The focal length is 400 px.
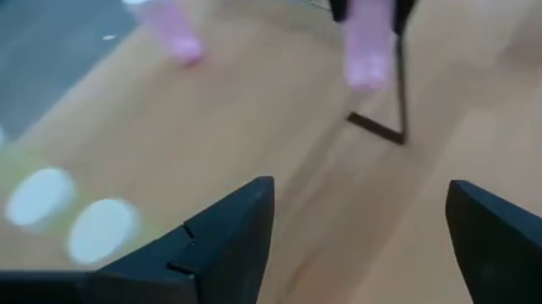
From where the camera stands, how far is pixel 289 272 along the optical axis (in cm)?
35.4

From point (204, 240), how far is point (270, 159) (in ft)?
0.542

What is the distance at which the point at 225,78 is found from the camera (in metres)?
0.282

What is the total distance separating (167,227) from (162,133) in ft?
0.219

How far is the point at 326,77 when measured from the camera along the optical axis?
25.5 cm

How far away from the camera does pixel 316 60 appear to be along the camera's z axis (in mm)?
264

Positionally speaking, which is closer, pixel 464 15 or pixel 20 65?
pixel 464 15

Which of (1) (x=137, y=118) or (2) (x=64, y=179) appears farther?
(1) (x=137, y=118)

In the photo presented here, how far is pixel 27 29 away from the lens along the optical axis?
241.0 cm

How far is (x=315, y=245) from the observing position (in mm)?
357

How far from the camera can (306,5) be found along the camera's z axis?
29.2cm

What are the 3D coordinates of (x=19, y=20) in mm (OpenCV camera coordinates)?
(-1442, -767, 2482)

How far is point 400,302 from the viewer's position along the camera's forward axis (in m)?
0.313

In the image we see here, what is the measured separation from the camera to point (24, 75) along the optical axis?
2.189 metres

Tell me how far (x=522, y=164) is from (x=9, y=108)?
2.295 metres

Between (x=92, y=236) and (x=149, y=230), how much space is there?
0.068 meters

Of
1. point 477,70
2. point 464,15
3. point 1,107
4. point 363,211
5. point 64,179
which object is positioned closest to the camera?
point 64,179

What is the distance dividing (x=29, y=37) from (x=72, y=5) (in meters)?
0.289

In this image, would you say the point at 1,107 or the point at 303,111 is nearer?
the point at 303,111

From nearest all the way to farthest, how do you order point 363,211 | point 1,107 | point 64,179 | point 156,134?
1. point 64,179
2. point 156,134
3. point 363,211
4. point 1,107

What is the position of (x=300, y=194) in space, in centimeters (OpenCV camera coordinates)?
(2.9, 4.0, 38.5)

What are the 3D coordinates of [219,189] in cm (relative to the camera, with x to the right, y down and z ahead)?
(-2.9, 2.1, 24.0)

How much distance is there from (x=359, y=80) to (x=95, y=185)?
17.9 centimetres
